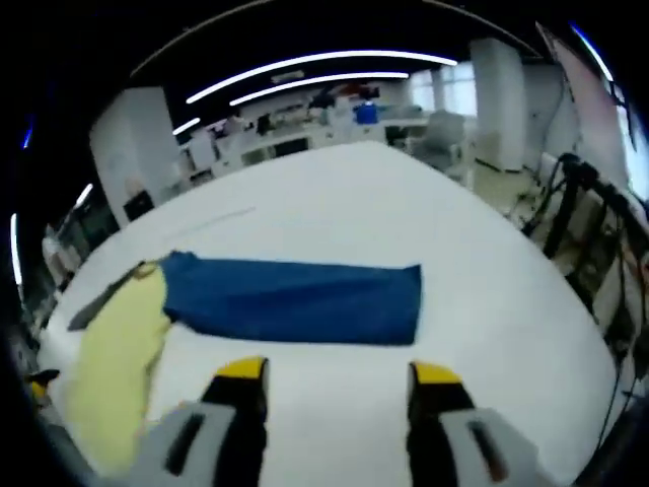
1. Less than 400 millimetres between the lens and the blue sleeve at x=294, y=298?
Yes.
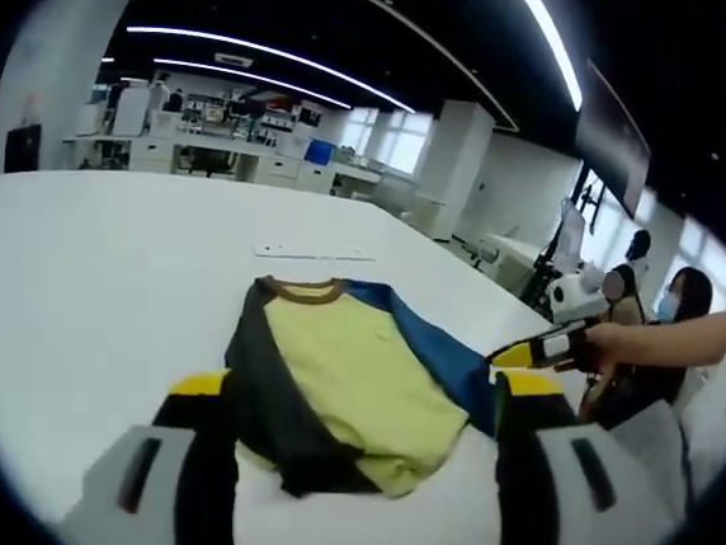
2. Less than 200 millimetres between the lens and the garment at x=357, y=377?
No.
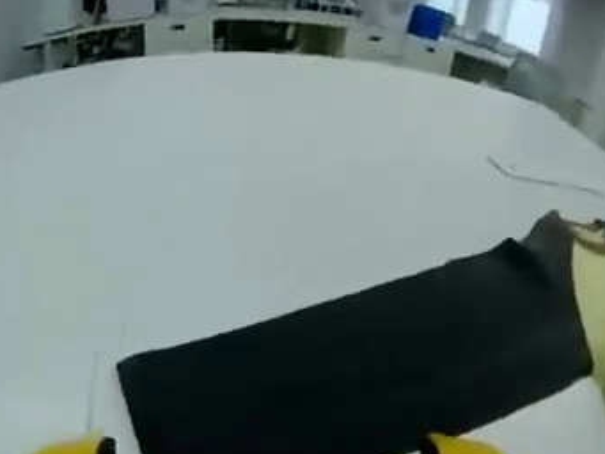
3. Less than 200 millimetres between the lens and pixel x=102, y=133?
No.
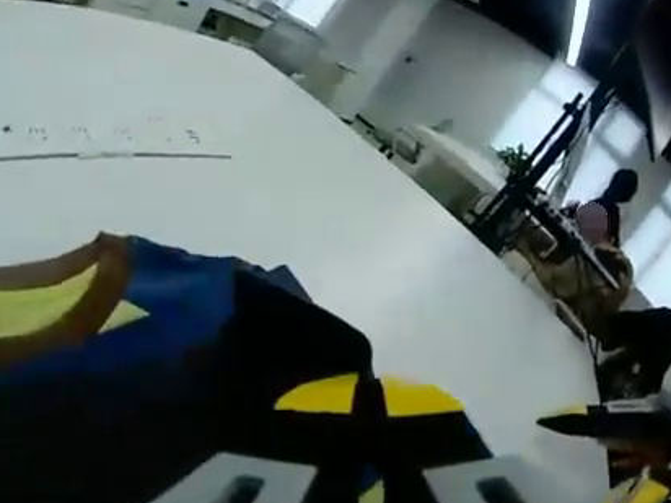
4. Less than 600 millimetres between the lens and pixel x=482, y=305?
Yes.
